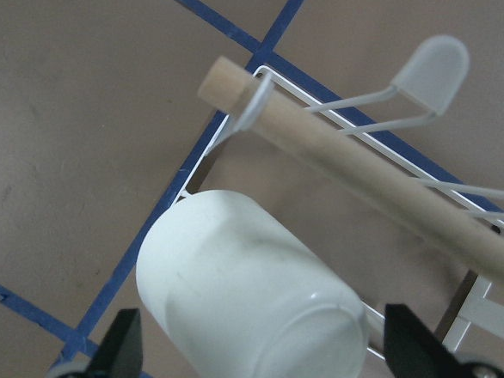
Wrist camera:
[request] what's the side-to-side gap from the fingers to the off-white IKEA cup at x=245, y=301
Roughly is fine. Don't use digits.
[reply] Seven millimetres to the left
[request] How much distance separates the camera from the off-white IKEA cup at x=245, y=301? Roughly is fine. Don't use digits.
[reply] One hundred twenty-nine millimetres
